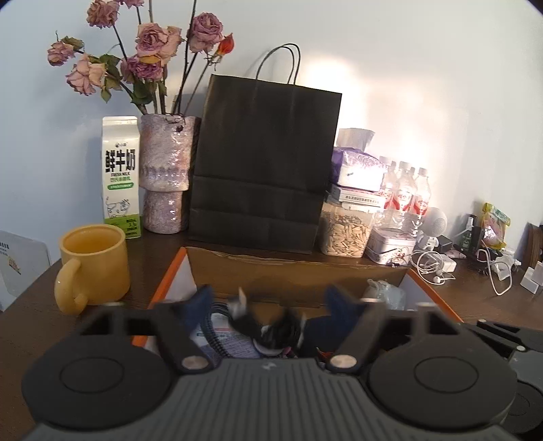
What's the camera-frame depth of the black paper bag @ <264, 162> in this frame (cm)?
I'd estimate 45.9 cm.
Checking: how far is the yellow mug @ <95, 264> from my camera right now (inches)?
The camera is 9.4 in from the yellow mug @ <95, 264>.
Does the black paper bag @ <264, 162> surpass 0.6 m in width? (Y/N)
N
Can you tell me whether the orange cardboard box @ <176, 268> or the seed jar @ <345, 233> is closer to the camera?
The orange cardboard box is closest.
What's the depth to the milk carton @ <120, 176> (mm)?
It's 393 mm away.
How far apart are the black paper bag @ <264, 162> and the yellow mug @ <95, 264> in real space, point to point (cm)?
Roughly 33.3 cm in a straight line.
